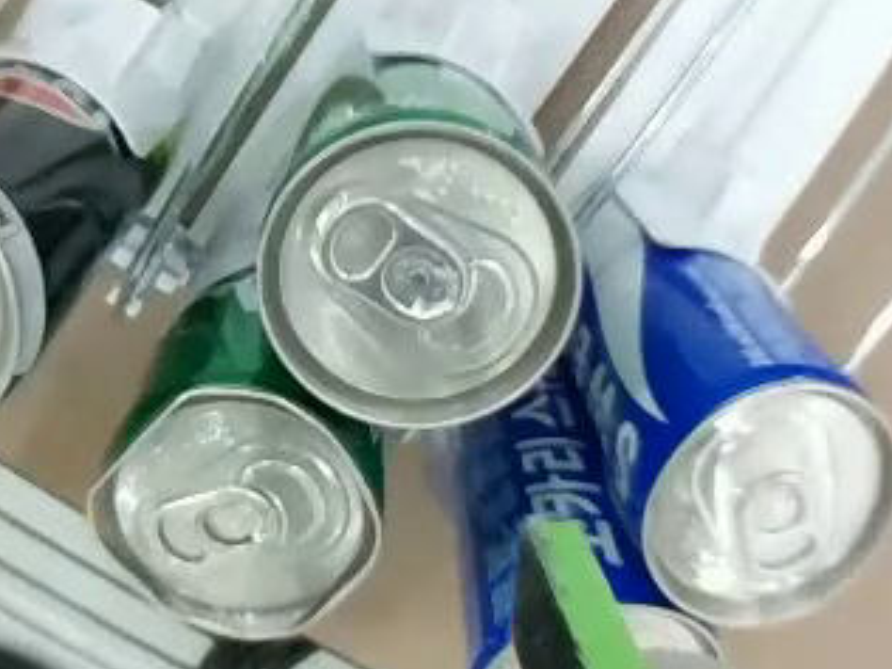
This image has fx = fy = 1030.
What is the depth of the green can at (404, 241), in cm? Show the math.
Actual size ~ 5.1 cm
Edges: (284, 185), (575, 322)
Size in the image = sqrt((575 - 284)**2 + (322 - 185)**2) = 322 px
Depth = focal length * actual size / size in the image = 1030 * 5.1 / 322 = 16.3 cm
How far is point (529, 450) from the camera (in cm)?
23.3
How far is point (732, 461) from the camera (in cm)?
16.5
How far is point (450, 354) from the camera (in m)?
0.160
